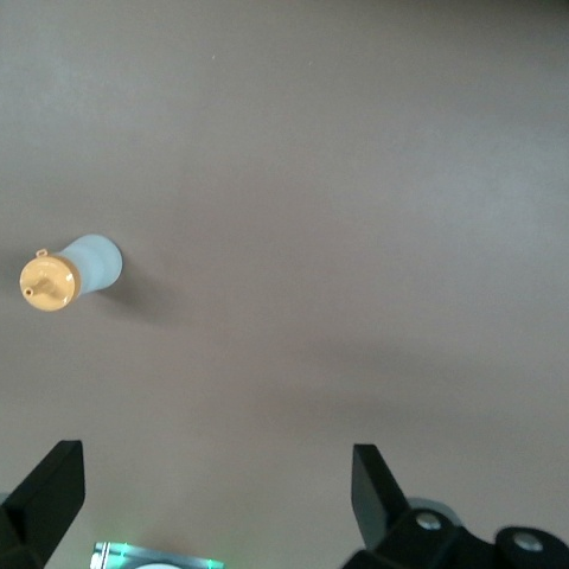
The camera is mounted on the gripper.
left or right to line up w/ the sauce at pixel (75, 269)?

Left, that's it.

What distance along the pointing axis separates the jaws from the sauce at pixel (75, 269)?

The sauce at pixel (75, 269) is 30.2 centimeters ahead.

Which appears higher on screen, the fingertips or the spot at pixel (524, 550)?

In the image, the fingertips appear higher than the spot at pixel (524, 550).

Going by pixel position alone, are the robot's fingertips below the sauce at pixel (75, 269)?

Yes.

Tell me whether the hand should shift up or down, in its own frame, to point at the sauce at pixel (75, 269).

Shift up.

